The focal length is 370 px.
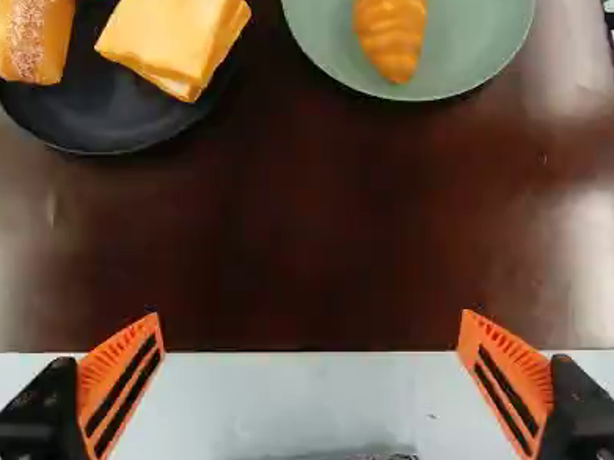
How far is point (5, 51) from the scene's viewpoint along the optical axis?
0.335 m

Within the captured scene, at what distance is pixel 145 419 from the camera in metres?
0.996

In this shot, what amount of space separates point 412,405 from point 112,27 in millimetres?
1018

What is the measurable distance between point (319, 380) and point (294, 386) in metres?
0.069

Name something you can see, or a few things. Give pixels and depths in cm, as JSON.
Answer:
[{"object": "croissant", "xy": [388, 14], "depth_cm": 34.4}, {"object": "square sandwich", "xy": [173, 24], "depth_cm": 34.1}, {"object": "sugary bun", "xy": [25, 14], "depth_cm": 33.3}, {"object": "worktop", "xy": [264, 217], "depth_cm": 35.3}, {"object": "black plate", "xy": [107, 126], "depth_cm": 36.9}]

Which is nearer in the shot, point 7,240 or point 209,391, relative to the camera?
point 7,240

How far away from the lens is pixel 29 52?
0.341 meters

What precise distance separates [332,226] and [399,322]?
105 mm

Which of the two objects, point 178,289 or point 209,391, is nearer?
point 178,289

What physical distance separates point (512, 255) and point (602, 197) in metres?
0.107

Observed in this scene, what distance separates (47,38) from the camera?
13.78 inches

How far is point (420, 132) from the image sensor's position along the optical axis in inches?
14.41

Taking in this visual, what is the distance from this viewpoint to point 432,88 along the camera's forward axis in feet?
1.194

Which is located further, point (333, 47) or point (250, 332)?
point (333, 47)

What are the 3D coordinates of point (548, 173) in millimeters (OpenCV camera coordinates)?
(231, -54, 356)

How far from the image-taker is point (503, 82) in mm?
374

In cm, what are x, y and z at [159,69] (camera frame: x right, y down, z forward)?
(-13.6, -14.7, 34.6)

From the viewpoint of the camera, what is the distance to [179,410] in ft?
3.268
